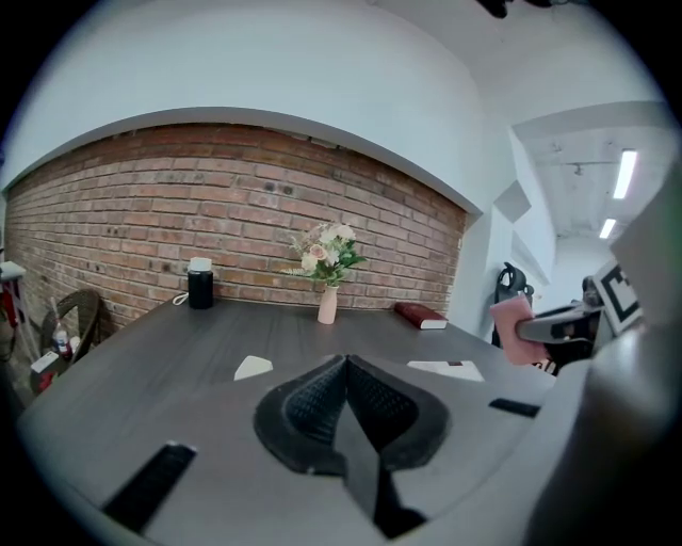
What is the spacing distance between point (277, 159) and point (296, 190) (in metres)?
0.148

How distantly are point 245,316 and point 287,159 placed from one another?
1.928 feet

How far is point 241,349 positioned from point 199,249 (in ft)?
1.445

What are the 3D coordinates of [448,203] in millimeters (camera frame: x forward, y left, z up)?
(817, -633, 431)

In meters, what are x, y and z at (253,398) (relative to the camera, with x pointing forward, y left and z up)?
(0.049, 0.036, -0.050)

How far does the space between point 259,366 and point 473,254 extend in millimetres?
1153

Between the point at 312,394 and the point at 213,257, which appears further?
the point at 213,257

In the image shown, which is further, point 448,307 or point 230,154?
point 448,307

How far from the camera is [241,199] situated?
1.638 ft

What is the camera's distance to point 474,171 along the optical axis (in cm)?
67.8

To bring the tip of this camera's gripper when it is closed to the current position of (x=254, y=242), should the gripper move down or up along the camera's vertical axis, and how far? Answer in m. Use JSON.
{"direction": "up", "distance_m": 0.171}

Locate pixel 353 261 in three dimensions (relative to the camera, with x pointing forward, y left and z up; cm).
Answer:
(52.5, -3.4, 4.2)

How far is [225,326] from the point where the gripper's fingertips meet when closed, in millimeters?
420

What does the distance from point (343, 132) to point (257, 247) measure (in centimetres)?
52.1

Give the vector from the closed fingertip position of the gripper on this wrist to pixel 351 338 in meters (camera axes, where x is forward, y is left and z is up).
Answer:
(0.343, -0.016, -0.137)

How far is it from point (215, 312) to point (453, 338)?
0.847 meters

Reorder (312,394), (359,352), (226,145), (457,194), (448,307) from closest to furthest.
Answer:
(312,394) → (359,352) → (226,145) → (457,194) → (448,307)

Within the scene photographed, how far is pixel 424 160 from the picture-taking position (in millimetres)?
561

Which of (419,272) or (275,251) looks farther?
(419,272)

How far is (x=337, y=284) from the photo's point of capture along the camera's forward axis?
0.523 metres

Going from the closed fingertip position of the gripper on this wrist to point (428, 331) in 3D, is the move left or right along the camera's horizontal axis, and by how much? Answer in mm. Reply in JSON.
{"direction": "right", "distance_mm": 339}

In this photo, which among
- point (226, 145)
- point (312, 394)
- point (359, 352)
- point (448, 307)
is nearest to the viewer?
point (312, 394)

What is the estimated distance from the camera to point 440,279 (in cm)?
88.9

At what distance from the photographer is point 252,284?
563mm

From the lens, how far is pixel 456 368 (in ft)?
0.807

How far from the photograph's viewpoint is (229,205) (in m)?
0.488

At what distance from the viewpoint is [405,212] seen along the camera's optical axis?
730mm
